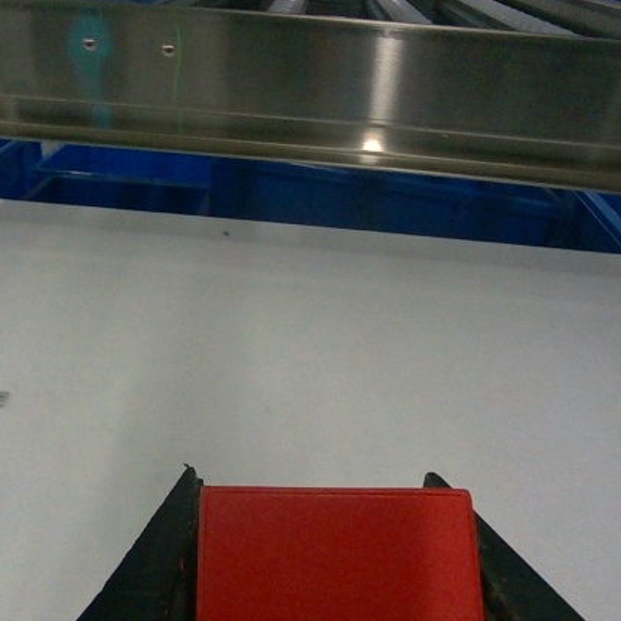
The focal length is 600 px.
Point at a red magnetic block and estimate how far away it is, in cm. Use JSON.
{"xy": [337, 592], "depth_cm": 6.9}
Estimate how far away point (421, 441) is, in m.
0.38
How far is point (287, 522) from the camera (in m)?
0.07
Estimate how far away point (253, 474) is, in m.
0.35
